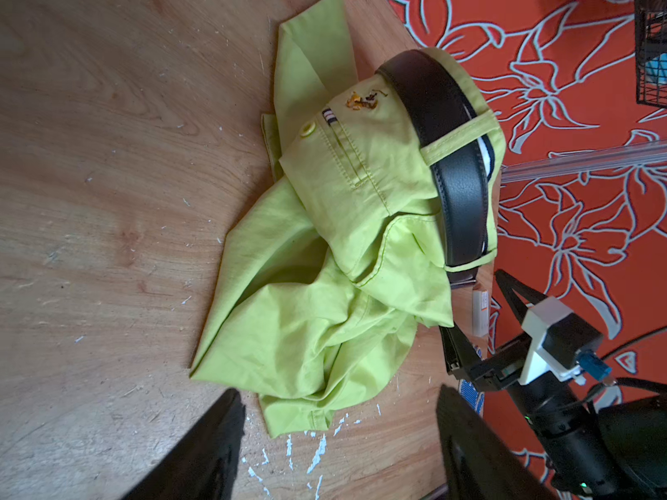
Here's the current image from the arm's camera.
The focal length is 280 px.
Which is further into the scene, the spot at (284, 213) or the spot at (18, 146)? The spot at (284, 213).
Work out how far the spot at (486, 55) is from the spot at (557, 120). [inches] ~10.2 in.
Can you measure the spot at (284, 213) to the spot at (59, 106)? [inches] ~6.4 in.
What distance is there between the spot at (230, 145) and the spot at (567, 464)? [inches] ~16.9 in.
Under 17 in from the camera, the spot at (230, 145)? Yes.
